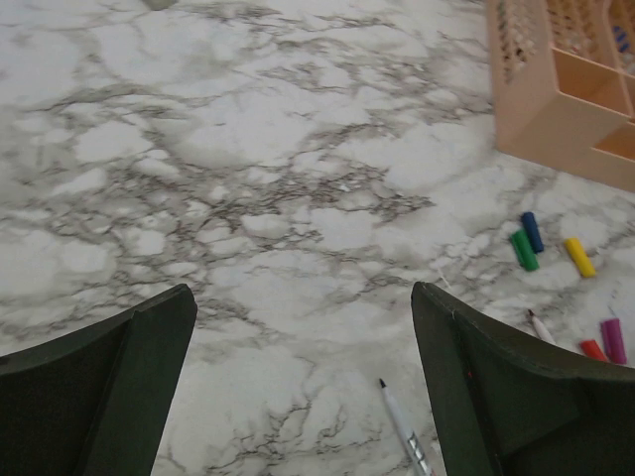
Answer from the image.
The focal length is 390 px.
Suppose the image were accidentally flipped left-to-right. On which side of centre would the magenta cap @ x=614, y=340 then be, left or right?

left

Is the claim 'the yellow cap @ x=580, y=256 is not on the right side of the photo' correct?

no

